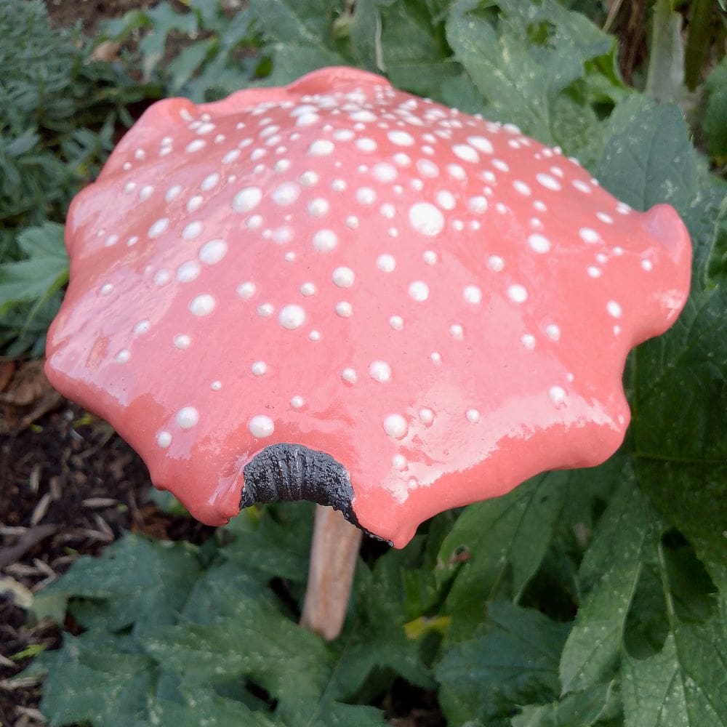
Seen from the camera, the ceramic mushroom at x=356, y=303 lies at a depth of 32.2 cm.
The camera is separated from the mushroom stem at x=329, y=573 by 47.8 cm.
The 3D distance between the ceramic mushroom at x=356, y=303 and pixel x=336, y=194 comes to 3.9 cm.
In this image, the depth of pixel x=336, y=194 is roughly 33.7 cm.
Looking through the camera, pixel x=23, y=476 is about 63.7 cm away.
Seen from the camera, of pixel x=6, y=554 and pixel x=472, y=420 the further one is pixel x=6, y=554.
